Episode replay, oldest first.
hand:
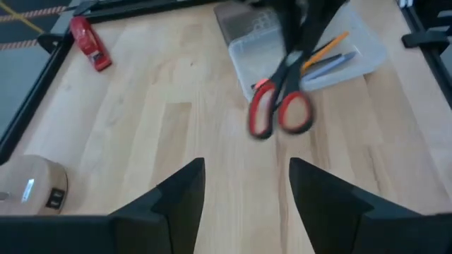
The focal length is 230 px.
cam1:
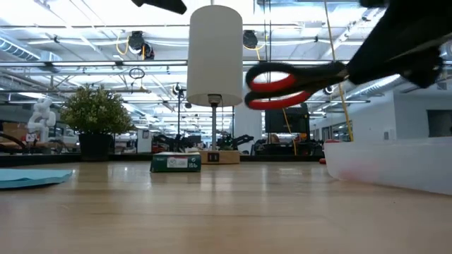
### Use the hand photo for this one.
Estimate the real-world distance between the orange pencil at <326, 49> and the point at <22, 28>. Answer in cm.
My estimate is 339.5 centimeters.

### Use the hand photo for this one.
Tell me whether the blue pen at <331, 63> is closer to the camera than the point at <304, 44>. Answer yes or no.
No.

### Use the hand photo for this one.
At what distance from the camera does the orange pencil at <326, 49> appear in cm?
Somewhere near 37.6 centimeters.

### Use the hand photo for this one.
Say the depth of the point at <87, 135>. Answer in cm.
It's roughly 40.9 centimeters from the lens.

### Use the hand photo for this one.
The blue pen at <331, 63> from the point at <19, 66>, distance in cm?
approx 270.7 centimeters

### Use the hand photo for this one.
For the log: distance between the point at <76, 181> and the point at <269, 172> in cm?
~30.6 centimeters

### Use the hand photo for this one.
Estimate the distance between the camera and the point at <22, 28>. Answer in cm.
251.5 centimeters.

